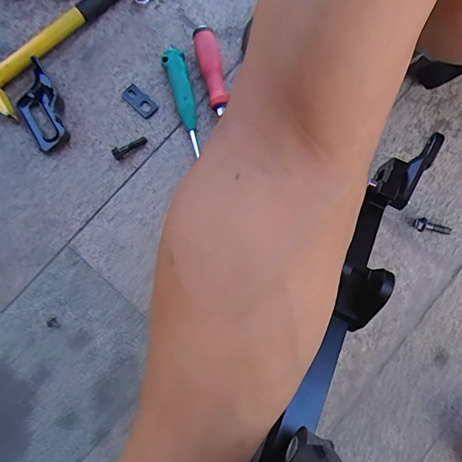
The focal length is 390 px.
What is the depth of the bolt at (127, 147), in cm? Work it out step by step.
Edges: (113, 157), (145, 137)
True span ≈ 5.1 cm
Apparent span = √((145 - 113)² + (157 - 137)²) = 38 px
Distance from the camera = focal length · true span / apparent span = 390 · 5.1 / 38 = 52.3 cm
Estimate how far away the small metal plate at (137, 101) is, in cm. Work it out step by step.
Edges: (126, 88), (153, 114)
True span ≈ 5.3 cm
Apparent span = √((153 - 126)² + (114 - 88)²) = 37 px
Distance from the camera = focal length · true span / apparent span = 390 · 5.3 / 37 = 55.9 cm
